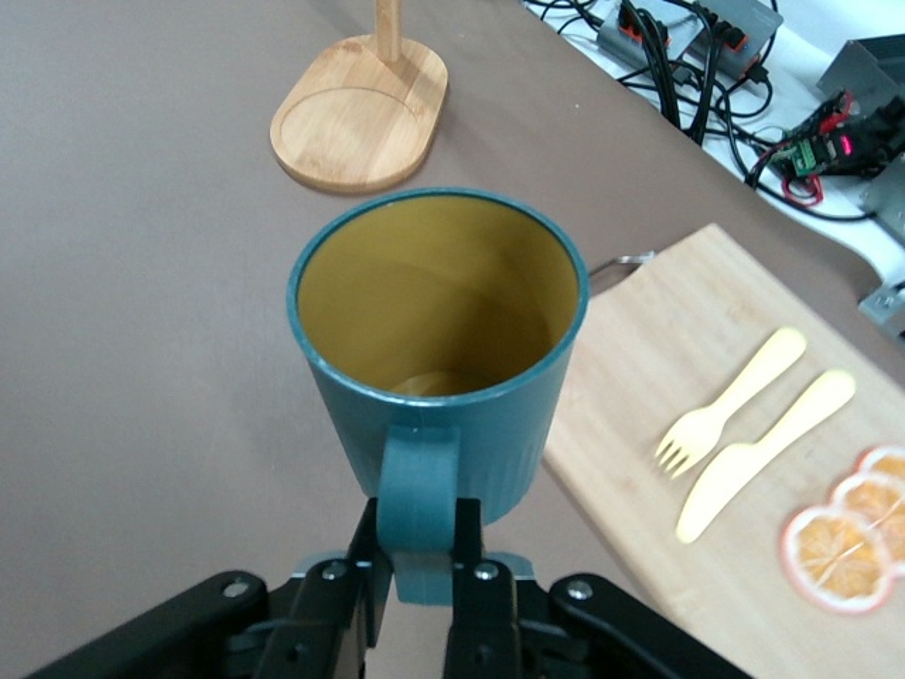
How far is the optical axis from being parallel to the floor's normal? 31°
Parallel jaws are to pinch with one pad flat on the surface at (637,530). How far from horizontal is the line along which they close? 89°
